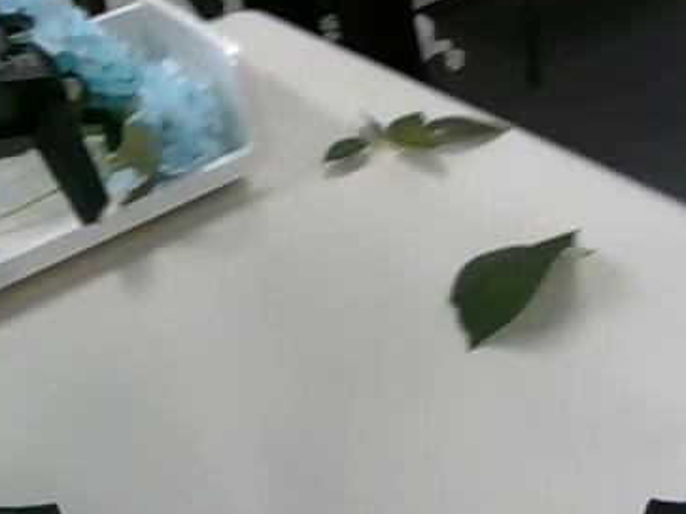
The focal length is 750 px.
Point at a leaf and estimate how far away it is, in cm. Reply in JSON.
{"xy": [452, 129], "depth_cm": 65.2}
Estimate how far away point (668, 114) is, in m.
1.893
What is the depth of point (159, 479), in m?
0.405
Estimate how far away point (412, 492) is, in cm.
37.0
